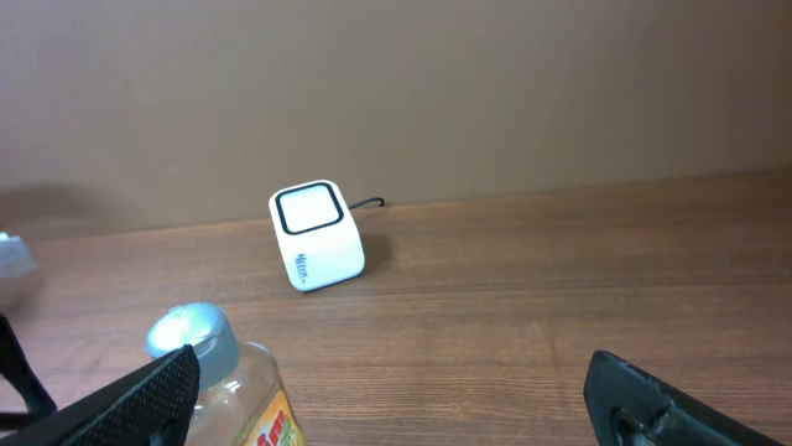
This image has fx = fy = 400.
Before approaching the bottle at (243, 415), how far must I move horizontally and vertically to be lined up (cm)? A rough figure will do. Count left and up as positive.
[6, -7]

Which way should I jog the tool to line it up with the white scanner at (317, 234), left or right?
left

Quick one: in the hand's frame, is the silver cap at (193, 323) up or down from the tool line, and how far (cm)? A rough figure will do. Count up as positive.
-3

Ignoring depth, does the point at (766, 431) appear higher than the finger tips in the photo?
no

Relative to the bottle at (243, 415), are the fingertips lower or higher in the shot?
higher

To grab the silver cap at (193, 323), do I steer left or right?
left

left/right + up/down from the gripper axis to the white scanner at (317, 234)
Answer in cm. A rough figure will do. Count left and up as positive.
[9, -13]

